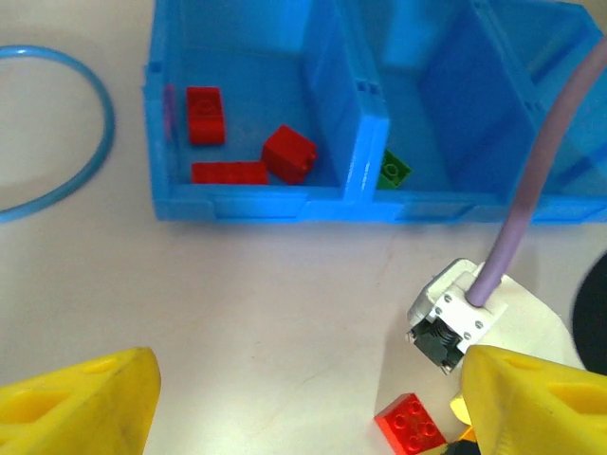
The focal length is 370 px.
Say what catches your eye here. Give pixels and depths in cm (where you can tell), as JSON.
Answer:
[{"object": "blue ring", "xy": [57, 133]}, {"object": "green brick", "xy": [393, 171], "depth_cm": 36.4}]

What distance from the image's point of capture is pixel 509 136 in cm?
32.3

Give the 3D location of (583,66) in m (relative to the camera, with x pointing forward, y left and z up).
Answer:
(0.117, -0.088, 0.051)

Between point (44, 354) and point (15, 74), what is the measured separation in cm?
26.1

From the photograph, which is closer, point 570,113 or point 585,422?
point 585,422

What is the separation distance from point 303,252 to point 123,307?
147mm

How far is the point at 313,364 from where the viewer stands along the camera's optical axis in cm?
28.5

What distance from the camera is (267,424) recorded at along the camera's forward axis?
0.259m

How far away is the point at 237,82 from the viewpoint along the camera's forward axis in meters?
0.392

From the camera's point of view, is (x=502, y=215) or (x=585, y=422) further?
(x=502, y=215)

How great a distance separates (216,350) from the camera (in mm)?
274

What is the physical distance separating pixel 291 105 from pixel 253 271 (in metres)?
0.189

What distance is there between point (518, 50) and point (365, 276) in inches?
14.02

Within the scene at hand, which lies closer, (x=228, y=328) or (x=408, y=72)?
(x=228, y=328)

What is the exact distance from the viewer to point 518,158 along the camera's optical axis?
314 mm

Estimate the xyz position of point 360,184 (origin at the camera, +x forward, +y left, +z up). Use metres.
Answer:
(0.285, -0.043, 0.032)

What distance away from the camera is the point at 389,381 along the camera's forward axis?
29.2cm

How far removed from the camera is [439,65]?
0.424 metres
